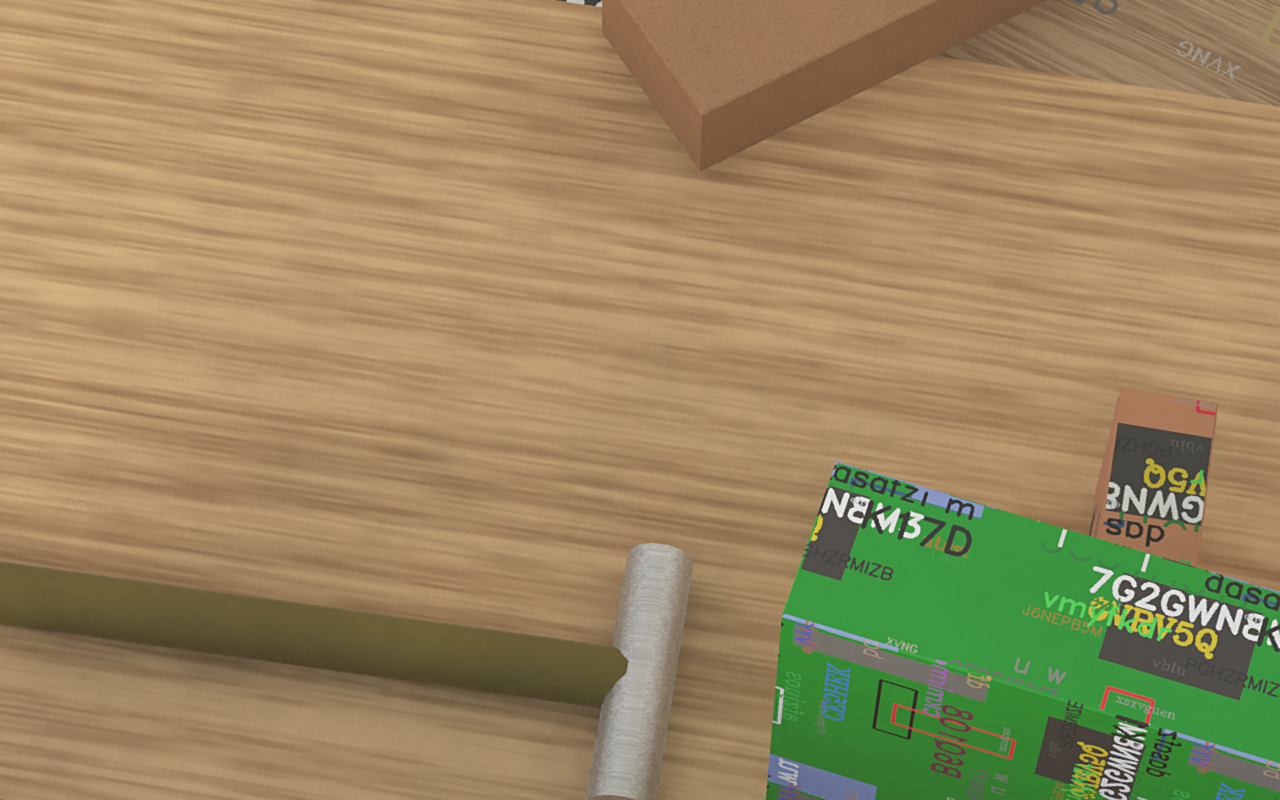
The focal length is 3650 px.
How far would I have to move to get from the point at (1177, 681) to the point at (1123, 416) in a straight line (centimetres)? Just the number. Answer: 31.1
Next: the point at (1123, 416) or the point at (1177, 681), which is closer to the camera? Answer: point at (1177, 681)
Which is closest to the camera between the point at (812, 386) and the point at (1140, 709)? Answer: point at (1140, 709)
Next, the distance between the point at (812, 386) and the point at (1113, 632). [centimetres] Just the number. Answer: 41.3
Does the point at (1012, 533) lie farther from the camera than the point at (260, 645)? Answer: No.
